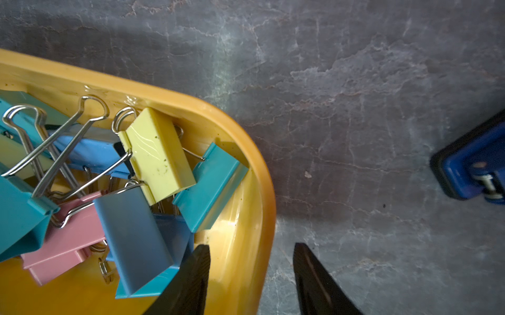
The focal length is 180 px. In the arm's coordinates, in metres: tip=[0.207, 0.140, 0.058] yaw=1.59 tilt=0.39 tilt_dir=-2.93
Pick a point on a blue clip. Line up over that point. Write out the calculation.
Blue clip: at (220, 173)
Going straight down, the gripper lands at: (250, 256)
Offset right in the image ~ -0.021 m
Offset up in the image ~ 0.038 m
Image right, in the arm's axes = (cos(yaw), sin(yaw)) = (cos(1.59), sin(1.59)) = (-0.019, 1.000)
Image up, in the arm's axes = (-sin(yaw), cos(yaw)) = (-1.000, -0.019)
Move = offset right * image right + offset up * image up = -0.021 * (-0.019, 1.000) + 0.038 * (-1.000, -0.019) = (-0.038, -0.022) m
Goal = tip + move = (0.207, 0.140) + (-0.038, -0.022) = (0.169, 0.118) m
Distance to move = sqrt((-0.038)**2 + (-0.022)**2) = 0.044 m
Already lined up (within 0.02 m)? 0.044 >= 0.02, so no
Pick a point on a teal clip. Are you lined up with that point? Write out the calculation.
Teal clip: at (177, 236)
Going straight down, the gripper lands at: (250, 256)
Offset right in the image ~ -0.052 m
Offset up in the image ~ -0.004 m
Image right, in the arm's axes = (cos(yaw), sin(yaw)) = (cos(1.59), sin(1.59)) = (-0.019, 1.000)
Image up, in the arm's axes = (-sin(yaw), cos(yaw)) = (-1.000, -0.019)
Move = offset right * image right + offset up * image up = -0.052 * (-0.019, 1.000) + (-0.004) * (-1.000, -0.019) = (0.005, -0.052) m
Goal = tip + move = (0.207, 0.140) + (0.005, -0.052) = (0.212, 0.088) m
Distance to move = sqrt(0.005**2 + (-0.052)**2) = 0.052 m
Lined up (within 0.02 m)? 0.052 >= 0.02, so no
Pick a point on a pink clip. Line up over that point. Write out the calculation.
Pink clip: at (64, 251)
Going straight down, the gripper lands at: (250, 256)
Offset right in the image ~ -0.120 m
Offset up in the image ~ -0.009 m (measured in the arm's xy plane; from this camera angle, the point appears above the landing spot)
Image right, in the arm's axes = (cos(yaw), sin(yaw)) = (cos(1.59), sin(1.59)) = (-0.019, 1.000)
Image up, in the arm's axes = (-sin(yaw), cos(yaw)) = (-1.000, -0.019)
Move = offset right * image right + offset up * image up = -0.120 * (-0.019, 1.000) + (-0.009) * (-1.000, -0.019) = (0.011, -0.120) m
Goal = tip + move = (0.207, 0.140) + (0.011, -0.120) = (0.218, 0.020) m
Distance to move = sqrt(0.011**2 + (-0.120)**2) = 0.121 m
Already lined up (within 0.02 m)? 0.121 >= 0.02, so no
